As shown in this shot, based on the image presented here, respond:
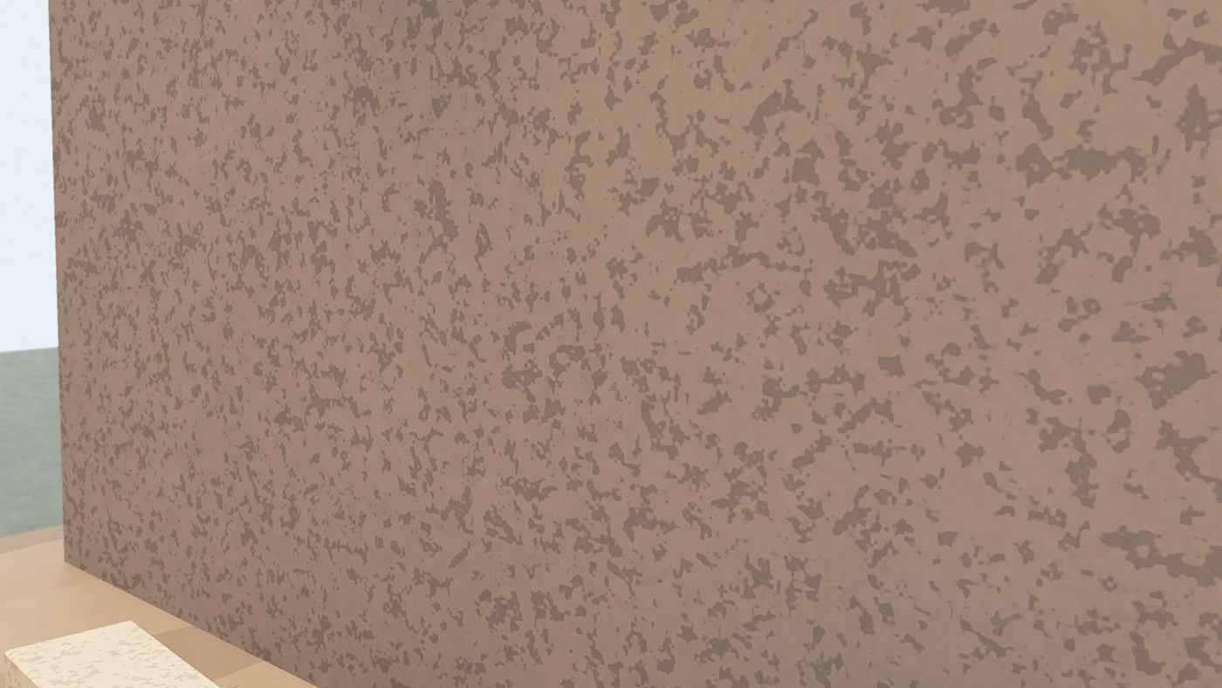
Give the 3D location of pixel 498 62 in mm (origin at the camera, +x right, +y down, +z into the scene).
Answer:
(-23, -58, 238)

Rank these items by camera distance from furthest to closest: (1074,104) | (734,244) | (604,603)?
(604,603)
(734,244)
(1074,104)

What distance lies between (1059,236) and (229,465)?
226 millimetres

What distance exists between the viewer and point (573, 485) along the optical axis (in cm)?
23.6

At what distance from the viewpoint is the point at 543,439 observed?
24.0 centimetres

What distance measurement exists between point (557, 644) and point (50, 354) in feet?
15.192

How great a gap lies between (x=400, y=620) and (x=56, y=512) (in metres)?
2.556

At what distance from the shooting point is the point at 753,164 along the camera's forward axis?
0.665 feet

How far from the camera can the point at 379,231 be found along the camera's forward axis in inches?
10.46

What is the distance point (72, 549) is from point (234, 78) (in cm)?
17.3

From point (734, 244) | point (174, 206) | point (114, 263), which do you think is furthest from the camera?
point (114, 263)

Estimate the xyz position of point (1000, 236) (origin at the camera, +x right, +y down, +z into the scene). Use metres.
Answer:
(0.060, -0.016, 0.177)

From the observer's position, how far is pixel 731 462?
21.1 centimetres

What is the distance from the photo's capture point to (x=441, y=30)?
24.7 cm

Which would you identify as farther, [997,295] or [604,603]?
[604,603]

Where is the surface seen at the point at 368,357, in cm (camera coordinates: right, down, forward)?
(-5.7, 0.3, 27.2)

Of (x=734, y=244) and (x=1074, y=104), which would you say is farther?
(x=734, y=244)

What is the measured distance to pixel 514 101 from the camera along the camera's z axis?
236mm

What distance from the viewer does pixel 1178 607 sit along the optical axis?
166 millimetres

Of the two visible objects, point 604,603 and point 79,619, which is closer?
point 604,603

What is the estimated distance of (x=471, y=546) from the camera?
256 millimetres

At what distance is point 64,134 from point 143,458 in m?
0.102

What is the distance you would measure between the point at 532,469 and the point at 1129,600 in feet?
0.389
